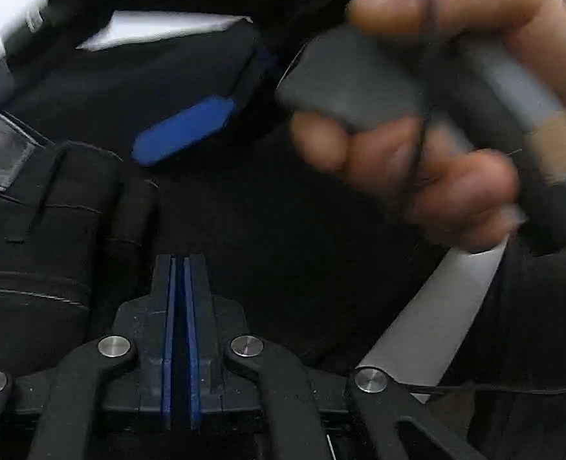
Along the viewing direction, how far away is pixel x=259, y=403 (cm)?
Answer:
8 centimeters.
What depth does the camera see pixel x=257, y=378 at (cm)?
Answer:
8 centimeters.
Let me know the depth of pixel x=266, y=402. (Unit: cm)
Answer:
7 centimeters.
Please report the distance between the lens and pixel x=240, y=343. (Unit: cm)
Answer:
9 centimeters.
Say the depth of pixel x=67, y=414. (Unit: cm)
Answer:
6 centimeters.
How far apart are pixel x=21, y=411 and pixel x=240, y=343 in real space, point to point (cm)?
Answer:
5 centimeters.
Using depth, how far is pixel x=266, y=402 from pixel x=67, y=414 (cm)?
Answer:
4 centimeters.
